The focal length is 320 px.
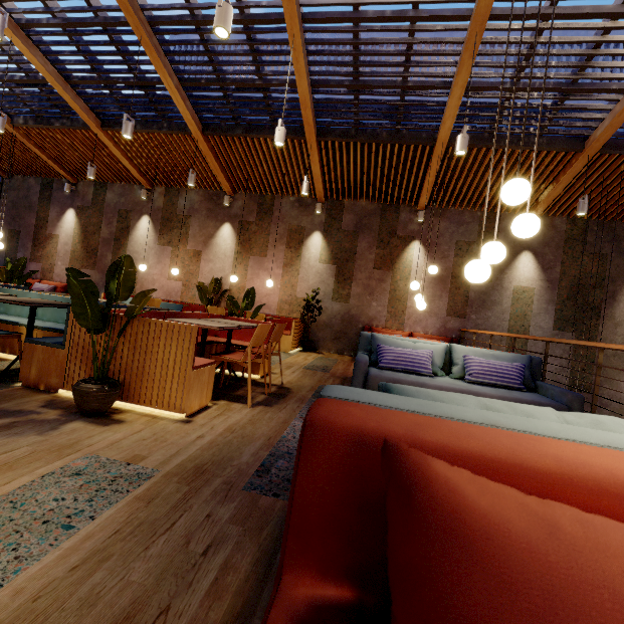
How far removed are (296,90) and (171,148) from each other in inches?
150

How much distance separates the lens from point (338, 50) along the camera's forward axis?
533 cm

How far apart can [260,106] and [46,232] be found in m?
8.64

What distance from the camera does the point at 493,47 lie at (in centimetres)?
2446

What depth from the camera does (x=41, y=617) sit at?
1022 millimetres

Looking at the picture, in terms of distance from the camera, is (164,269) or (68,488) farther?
(164,269)

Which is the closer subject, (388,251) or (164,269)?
(388,251)

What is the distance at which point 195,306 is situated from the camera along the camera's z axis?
370 inches

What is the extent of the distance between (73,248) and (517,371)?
482 inches

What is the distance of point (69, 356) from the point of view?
297 centimetres

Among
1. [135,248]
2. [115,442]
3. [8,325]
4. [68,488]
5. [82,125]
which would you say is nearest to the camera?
[68,488]

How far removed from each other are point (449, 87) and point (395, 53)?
1135 millimetres

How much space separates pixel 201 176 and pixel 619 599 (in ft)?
33.3

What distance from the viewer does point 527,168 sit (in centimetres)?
690

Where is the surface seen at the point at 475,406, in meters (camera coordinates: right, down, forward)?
(0.47, 0.27, 0.91)

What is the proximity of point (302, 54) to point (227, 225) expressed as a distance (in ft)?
16.6

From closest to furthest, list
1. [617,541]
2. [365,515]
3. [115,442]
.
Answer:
[617,541], [365,515], [115,442]

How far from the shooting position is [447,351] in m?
4.33

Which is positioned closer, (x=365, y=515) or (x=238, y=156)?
(x=365, y=515)

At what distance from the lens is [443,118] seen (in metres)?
5.87

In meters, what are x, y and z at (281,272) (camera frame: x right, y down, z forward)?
(-0.85, -1.11, 9.08)

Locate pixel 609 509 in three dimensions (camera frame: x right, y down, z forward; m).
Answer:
(0.48, 0.32, 0.52)

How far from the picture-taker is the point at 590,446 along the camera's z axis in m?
0.62
